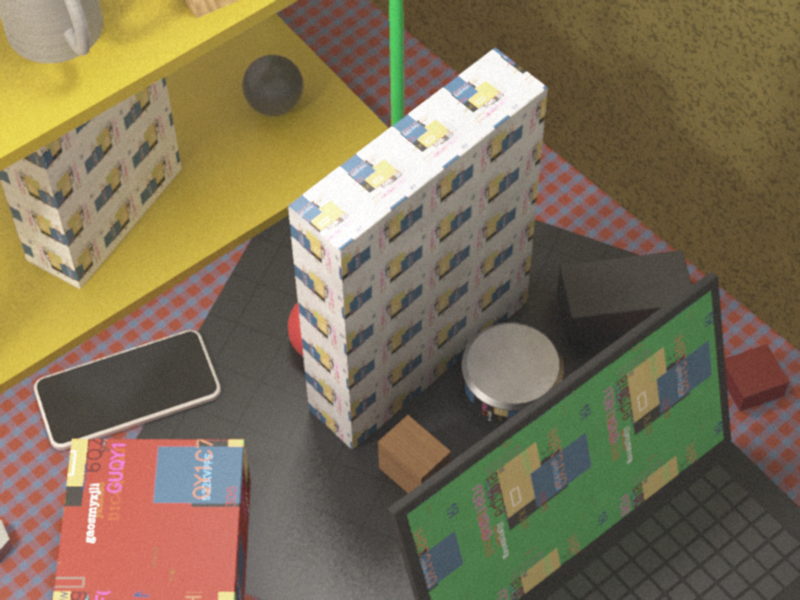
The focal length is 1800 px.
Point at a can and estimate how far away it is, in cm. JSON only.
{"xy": [509, 369], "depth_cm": 149.3}
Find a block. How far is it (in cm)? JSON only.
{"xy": [755, 377], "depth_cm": 150.0}
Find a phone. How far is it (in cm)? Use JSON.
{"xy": [127, 389], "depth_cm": 151.6}
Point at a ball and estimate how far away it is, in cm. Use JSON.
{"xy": [272, 85], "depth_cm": 162.2}
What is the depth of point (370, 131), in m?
1.657
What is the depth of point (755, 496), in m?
1.454
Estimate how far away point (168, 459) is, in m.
1.406
